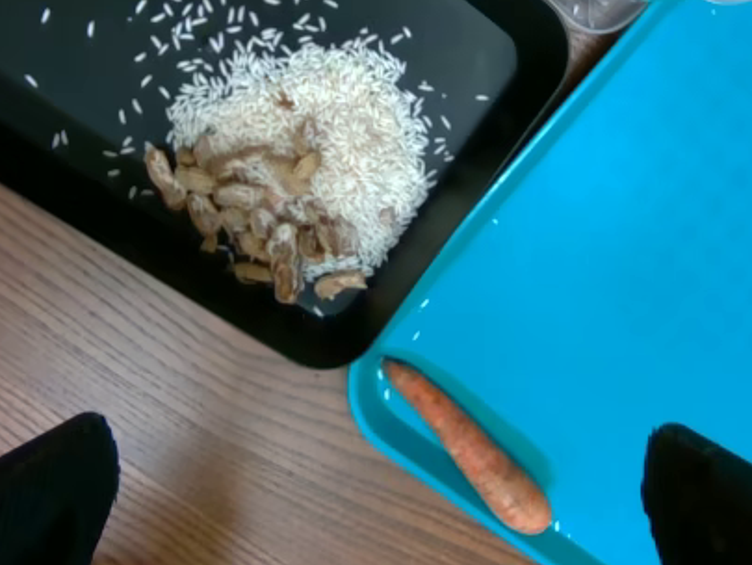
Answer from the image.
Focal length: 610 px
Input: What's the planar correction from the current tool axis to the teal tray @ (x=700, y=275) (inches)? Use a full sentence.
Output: In gripper coordinates, pointing the fingers straight at the teal tray @ (x=700, y=275) calls for a shift of 6.6 in right and 3.4 in down.
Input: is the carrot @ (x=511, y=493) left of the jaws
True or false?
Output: False
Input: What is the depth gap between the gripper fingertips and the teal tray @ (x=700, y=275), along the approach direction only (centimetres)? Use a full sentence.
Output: The axial distance from the jaws to the teal tray @ (x=700, y=275) is 20.2 cm.
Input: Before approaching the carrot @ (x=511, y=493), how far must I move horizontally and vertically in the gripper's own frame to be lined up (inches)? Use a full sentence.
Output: The sideways and vertical offset from the gripper's axis to the carrot @ (x=511, y=493) is 2.6 in right and 7.1 in down.
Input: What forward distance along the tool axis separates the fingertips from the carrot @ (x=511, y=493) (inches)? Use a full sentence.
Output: Counting only the direction the gripper points, the carrot @ (x=511, y=493) is ahead of the jaw tips by 5.8 in.
